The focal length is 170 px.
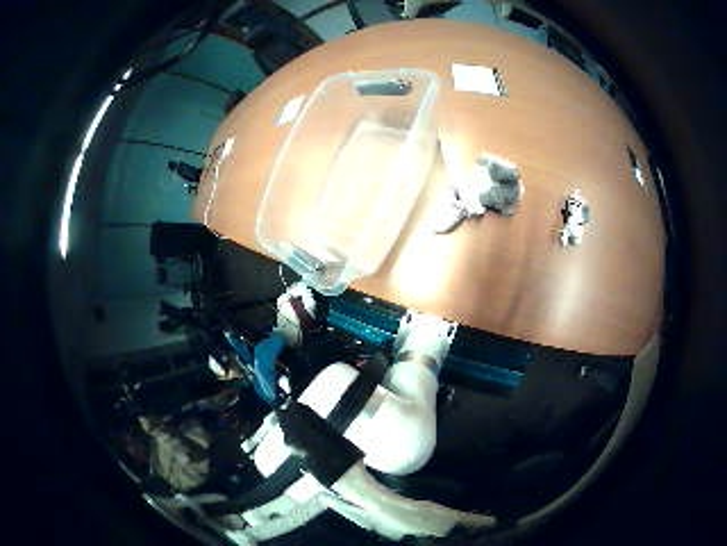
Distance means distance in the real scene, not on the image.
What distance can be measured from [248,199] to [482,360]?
44.49 inches

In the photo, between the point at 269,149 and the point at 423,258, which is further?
the point at 269,149

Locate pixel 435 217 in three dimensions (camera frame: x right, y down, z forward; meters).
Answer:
(0.169, -0.116, 0.361)

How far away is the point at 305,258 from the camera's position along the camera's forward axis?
34.8 centimetres

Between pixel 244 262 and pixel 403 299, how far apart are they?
272.9 centimetres

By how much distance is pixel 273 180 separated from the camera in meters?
0.352

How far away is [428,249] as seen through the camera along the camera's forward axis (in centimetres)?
37.5

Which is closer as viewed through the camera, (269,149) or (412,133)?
(412,133)

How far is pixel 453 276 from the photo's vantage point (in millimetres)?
350

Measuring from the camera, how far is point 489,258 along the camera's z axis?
312mm

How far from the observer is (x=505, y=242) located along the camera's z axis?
0.293m

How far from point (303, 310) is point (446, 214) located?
112.9 cm

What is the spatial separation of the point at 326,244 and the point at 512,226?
476mm

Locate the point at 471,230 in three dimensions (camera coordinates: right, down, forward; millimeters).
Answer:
(240, -81, 327)

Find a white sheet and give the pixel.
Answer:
(473, 78)

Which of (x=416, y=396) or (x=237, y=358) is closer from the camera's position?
(x=416, y=396)

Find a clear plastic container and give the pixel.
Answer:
(353, 171)

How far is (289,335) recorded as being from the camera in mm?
1199

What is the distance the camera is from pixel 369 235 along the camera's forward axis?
248 mm
